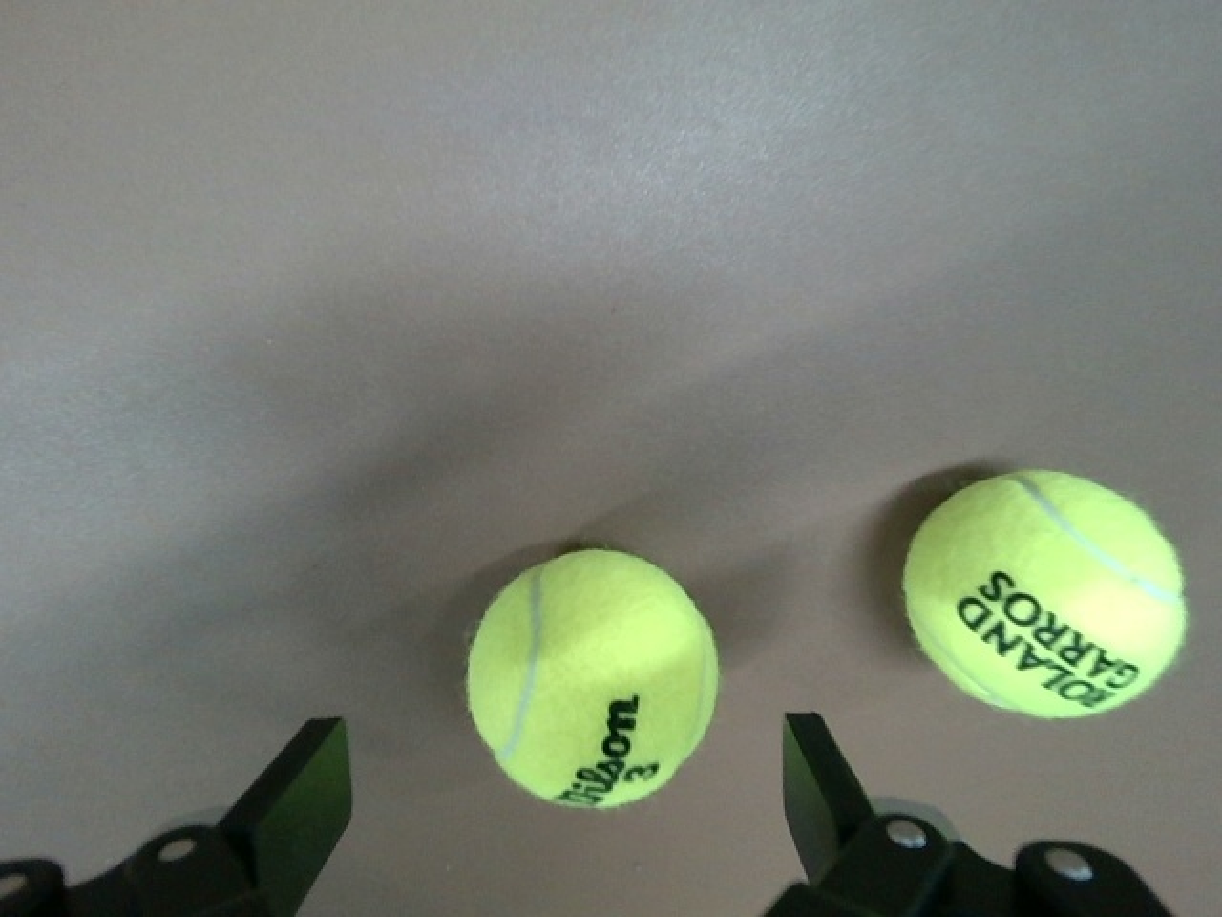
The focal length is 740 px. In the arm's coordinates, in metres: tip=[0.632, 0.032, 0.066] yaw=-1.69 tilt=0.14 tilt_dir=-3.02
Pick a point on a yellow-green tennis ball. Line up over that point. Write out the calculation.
Yellow-green tennis ball: at (592, 667)
Where the gripper would land: (567, 702)
Offset right in the picture ≈ 0.006 m
Offset up in the picture ≈ 0.007 m
Picture right, in the arm's axes = (cos(yaw), sin(yaw)) = (cos(-1.69), sin(-1.69)) = (-0.119, -0.993)
Picture up, in the arm's axes = (-sin(yaw), cos(yaw)) = (0.993, -0.119)
Move = offset right · picture right + offset up · picture up = 0.006 · (-0.119, -0.993) + 0.007 · (0.993, -0.119) = (0.006, -0.007) m
Goal = tip + move = (0.632, 0.032) + (0.006, -0.007) = (0.638, 0.025) m
Distance to move = √(0.006² + (-0.007)²) = 0.009 m
Already lined up (within 0.02 m)? 0.009 < 0.02, so yes
